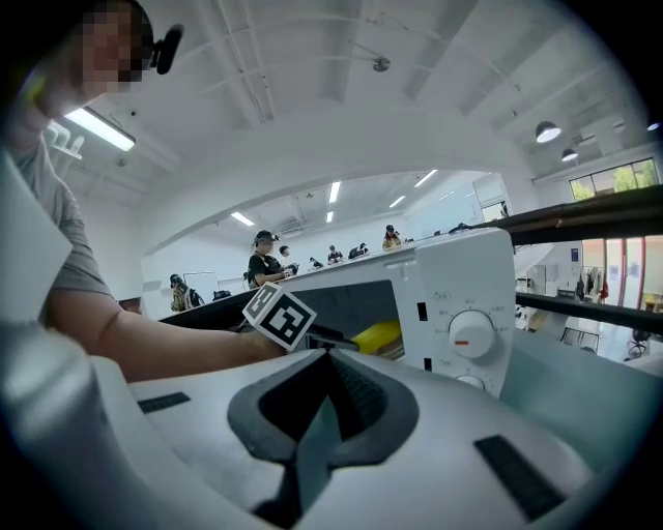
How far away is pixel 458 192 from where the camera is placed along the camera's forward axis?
374.1 centimetres

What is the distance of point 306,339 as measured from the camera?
8.42 inches

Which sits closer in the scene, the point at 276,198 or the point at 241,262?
the point at 276,198

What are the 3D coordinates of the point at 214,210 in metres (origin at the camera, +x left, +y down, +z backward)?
(1.564, -0.790, -1.746)

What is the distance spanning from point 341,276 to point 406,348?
136 mm

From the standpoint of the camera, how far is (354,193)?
13.937 ft

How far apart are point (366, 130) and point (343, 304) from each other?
251.8 centimetres

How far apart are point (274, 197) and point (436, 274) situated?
2207mm

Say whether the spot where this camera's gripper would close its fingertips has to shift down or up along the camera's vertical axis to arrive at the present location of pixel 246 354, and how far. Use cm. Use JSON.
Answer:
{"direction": "down", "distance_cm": 7.0}

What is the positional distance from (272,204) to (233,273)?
2.46 meters

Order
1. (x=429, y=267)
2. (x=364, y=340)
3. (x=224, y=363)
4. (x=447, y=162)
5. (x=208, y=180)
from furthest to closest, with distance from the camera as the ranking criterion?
1. (x=447, y=162)
2. (x=208, y=180)
3. (x=364, y=340)
4. (x=224, y=363)
5. (x=429, y=267)

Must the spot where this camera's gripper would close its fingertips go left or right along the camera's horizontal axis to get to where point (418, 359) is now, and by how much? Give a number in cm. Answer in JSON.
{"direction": "right", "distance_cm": 12.1}

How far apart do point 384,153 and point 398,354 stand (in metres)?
2.50

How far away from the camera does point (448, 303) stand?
119 mm

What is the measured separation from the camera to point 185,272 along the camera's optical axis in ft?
8.74

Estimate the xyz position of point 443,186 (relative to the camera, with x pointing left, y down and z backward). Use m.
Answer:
(-3.630, -2.678, -4.092)

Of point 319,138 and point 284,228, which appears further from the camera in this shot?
point 284,228

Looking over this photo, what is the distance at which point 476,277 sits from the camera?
0.10m

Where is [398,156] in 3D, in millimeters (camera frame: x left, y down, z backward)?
(-972, -1646, -1898)

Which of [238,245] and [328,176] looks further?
[238,245]

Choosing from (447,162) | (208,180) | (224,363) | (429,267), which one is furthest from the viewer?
(447,162)

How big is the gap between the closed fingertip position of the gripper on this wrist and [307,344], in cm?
12.5

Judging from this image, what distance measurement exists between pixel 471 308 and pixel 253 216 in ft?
15.71

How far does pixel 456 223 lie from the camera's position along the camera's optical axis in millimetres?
4007

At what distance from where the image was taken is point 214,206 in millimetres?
1740

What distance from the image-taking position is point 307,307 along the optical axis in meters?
0.22

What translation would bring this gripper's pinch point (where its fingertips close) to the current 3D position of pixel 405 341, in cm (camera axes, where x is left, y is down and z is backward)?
(-10.4, 4.1, -7.7)
